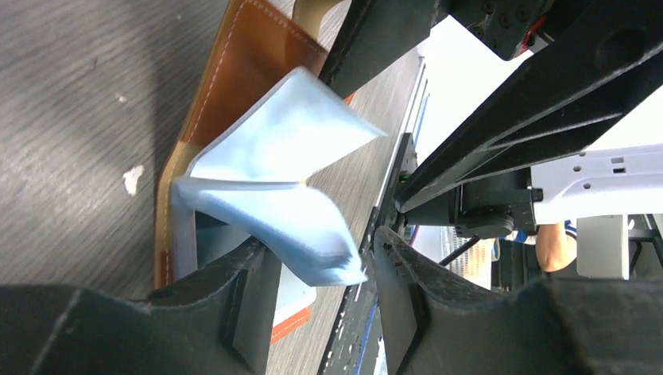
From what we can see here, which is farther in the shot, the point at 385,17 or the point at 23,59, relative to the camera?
the point at 385,17

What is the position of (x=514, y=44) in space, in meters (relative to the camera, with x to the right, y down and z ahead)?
(0.076, -0.059, 0.142)

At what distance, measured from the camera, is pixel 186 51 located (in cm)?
13.9

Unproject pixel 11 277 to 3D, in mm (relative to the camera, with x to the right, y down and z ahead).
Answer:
(-82, 23, 88)

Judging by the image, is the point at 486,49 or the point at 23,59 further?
the point at 486,49

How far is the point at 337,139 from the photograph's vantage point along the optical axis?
14.4cm

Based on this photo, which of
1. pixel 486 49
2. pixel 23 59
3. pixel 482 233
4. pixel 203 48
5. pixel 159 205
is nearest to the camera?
pixel 23 59

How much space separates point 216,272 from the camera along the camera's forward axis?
89 mm

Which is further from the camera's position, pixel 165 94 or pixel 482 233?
pixel 482 233

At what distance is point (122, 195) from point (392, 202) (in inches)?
11.95

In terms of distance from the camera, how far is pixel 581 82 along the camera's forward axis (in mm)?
88

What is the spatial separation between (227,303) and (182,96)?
0.316 feet

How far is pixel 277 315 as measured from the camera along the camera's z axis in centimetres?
17.2

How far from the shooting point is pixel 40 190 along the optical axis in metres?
0.09

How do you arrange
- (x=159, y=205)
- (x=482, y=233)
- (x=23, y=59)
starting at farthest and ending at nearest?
(x=482, y=233), (x=159, y=205), (x=23, y=59)

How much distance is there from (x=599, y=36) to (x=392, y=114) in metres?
0.34

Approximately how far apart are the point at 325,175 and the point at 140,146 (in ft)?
0.48

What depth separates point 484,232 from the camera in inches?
13.74

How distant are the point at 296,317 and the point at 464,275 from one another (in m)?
0.84

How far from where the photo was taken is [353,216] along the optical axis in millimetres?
303

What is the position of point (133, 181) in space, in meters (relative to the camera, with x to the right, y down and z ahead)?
(-0.068, -0.002, 0.118)

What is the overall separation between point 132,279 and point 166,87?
71 millimetres

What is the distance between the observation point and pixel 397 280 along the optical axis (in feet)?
0.29
